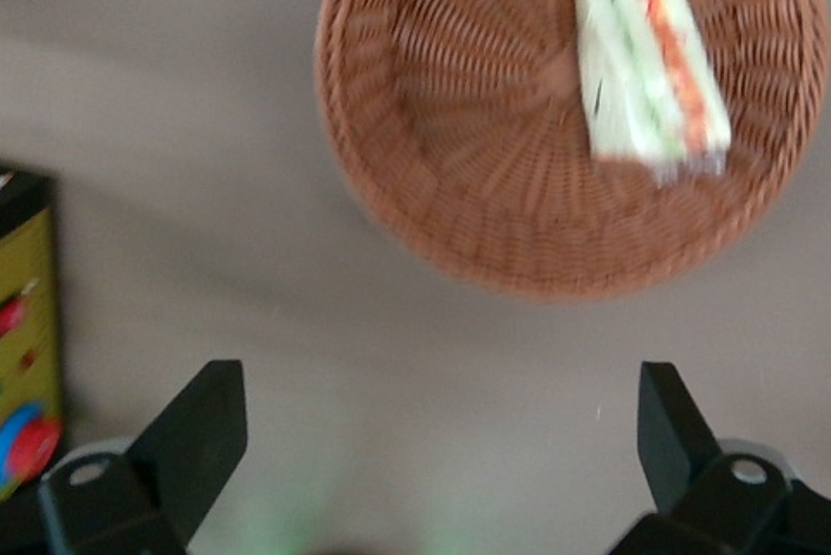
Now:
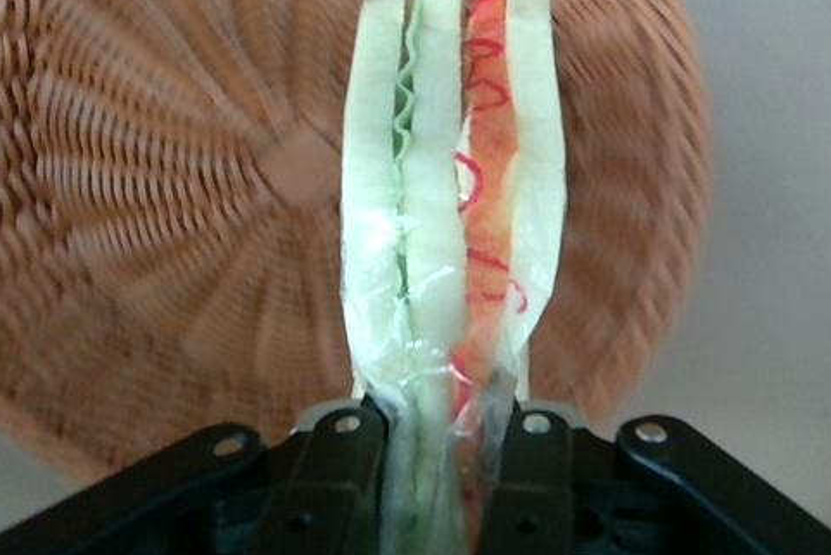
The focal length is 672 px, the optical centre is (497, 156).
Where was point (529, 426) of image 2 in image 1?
on the gripper
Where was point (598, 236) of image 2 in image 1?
[758, 102]
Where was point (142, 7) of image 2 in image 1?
out of view
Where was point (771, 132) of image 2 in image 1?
out of view
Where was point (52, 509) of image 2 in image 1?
on the gripper
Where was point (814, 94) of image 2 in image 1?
out of view
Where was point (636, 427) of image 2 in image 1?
on the gripper
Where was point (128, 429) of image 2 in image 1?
[472, 239]
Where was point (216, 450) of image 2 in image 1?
on the gripper
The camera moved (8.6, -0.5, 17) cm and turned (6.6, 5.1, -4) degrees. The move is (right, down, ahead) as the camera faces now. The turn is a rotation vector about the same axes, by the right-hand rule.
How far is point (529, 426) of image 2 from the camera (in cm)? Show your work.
Match in image 1: it moves with the camera, so can't triangulate
Depth by eye ≈ 11.7 cm
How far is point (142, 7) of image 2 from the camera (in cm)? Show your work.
Match in image 1: out of view, so can't triangulate
Depth by eye ≈ 25.6 cm
